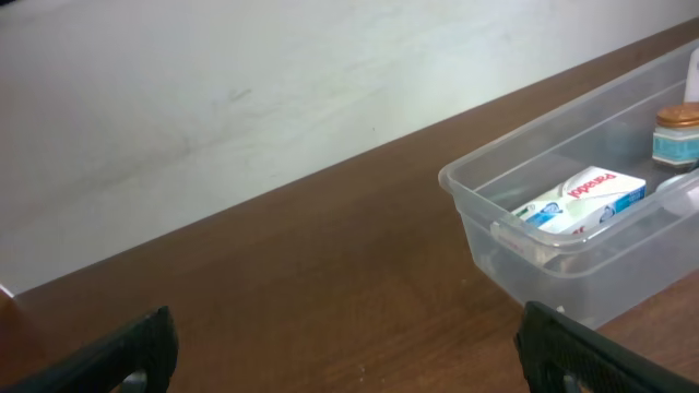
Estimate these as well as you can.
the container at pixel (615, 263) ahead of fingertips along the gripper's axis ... 106 mm
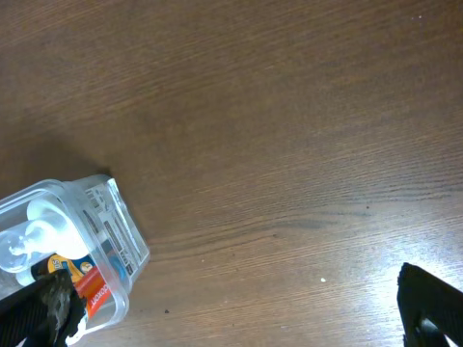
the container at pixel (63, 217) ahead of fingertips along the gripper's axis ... 136 mm
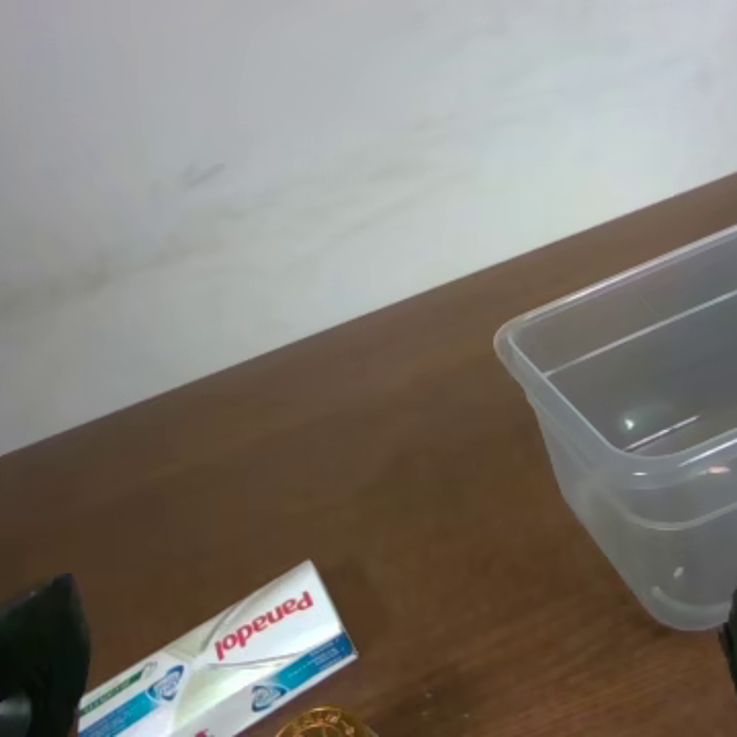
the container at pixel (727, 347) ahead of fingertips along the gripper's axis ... 232 mm
